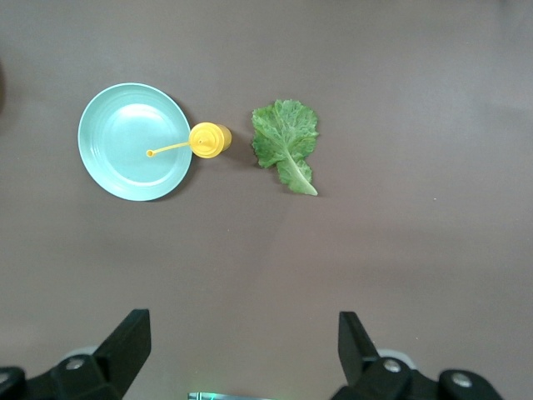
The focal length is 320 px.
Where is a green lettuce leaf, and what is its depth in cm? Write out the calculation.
Location: (286, 135)
Opposite edges: (284, 100), (284, 183)
Apparent span = 183 - 100 = 83 px
Physical span: about 14.1 cm
Depth = focal length * physical span / apparent span = 320 * 14.1 / 83 = 54.4 cm
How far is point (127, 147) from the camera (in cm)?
56.9
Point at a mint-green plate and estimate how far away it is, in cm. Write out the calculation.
Location: (130, 118)
Opposite edges: (134, 83), (134, 200)
Apparent span = 200 - 83 = 117 px
Physical span: about 19.9 cm
Depth = focal length * physical span / apparent span = 320 * 19.9 / 117 = 54.4 cm
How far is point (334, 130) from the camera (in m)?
0.560
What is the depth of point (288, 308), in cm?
62.6
